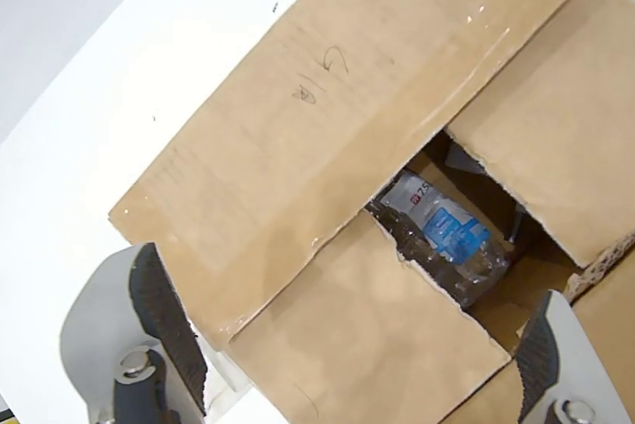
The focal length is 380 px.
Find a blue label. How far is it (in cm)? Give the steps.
Pixel: (453, 239)
Endpoints: (434, 213), (475, 251)
Span in pixels = √((475 − 434)² + (251 − 213)²) = 56 px
True span ≈ 4.5 cm
Distance = focal length × true span / span in pixels = 380 × 4.5 / 56 = 30.5 cm
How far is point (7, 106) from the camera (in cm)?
117.6
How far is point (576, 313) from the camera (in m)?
0.189
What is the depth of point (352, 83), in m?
0.207
